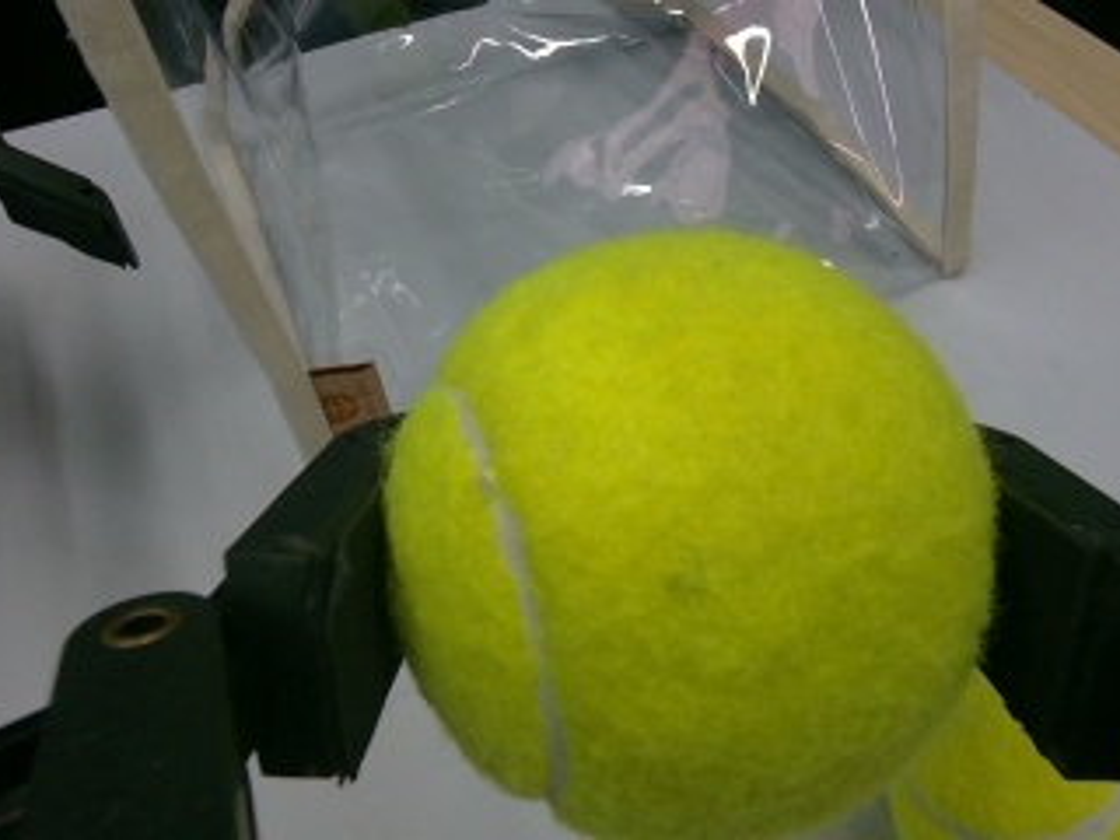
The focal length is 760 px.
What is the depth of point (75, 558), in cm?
23.8
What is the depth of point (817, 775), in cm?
6.5
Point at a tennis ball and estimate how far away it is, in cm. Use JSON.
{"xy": [687, 498], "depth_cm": 6.2}
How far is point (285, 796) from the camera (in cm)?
19.9
